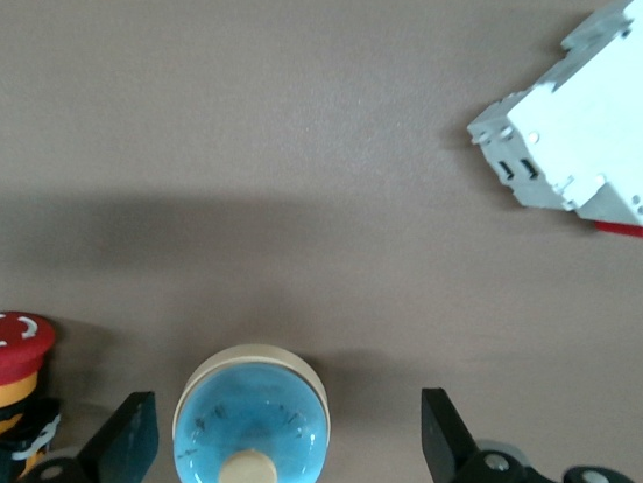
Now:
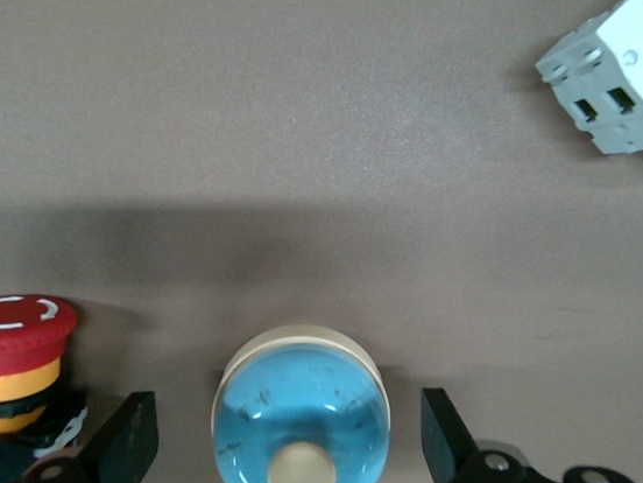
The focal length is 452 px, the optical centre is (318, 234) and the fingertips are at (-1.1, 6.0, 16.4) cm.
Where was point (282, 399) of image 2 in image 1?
[234, 412]
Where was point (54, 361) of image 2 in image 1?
[32, 374]
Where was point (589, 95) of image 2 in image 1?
[507, 159]
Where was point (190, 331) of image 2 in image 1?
[157, 347]
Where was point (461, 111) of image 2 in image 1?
[404, 163]
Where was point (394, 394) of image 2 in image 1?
[335, 391]
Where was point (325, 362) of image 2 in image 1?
[273, 380]
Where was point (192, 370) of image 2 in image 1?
[158, 381]
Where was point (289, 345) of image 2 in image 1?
[243, 364]
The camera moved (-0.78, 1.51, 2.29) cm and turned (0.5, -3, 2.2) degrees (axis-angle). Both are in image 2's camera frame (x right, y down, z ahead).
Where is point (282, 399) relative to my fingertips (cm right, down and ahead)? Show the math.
Same point in image 1: (234, 412)
Lens distortion: small
With the camera's turn undone = (234, 412) rotated by (-0.5, 3, -2.2) degrees = (265, 418)
Parallax in y = 418 − 399 = 19 px
Pixels from centre = 418 − 234 = 184 px
Depth = (focal length × move down − pixels from centre × move ahead) / parallax = (452 × 1.51 − 184 × 2.29) / 19 = (682.52 − 421.36) / 19 = 261.16 / 19 = 13.7 cm
Right of the camera = (x − centre x) × depth / focal length = (282 − 318) × 13.7 / 452 = -1.1 cm
Down from the camera = (y − centre y) × depth / focal length = (399 − 234) × 13.7 / 452 = 5.0 cm
From the fingertips = (right, down, depth) − fingertips = (-1.1, 5.0, 13.7) − (-1.1, 6.0, 16.4) = (0.0, -1.0, -2.7) cm
Between the fingers? maybe
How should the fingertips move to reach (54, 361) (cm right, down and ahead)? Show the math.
Same point in image 1: (32, 374)
Lens distortion: small
With the camera's turn undone = (32, 374) rotated by (-0.5, 3, -2.2) degrees = (69, 384)
Parallax in y = 384 − 361 = 23 px
Pixels from centre = 384 − 234 = 150 px
Depth = (focal length × move down − pixels from centre × move ahead) / parallax = (452 × 1.51 − 150 × 2.29) / 23 = (682.52 − 343.5) / 23 = 339.02 / 23 = 14.7 cm
Right of the camera = (x − centre x) × depth / focal length = (54 − 318) × 14.7 / 452 = -8.6 cm
Down from the camera = (y − centre y) × depth / focal length = (361 − 234) × 14.7 / 452 = 4.1 cm
From the fingertips = (right, down, depth) − fingertips = (-8.6, 4.1, 14.7) − (-1.1, 6.0, 16.4) = (-7.5, -1.9, -1.7) cm
Between the fingers? no
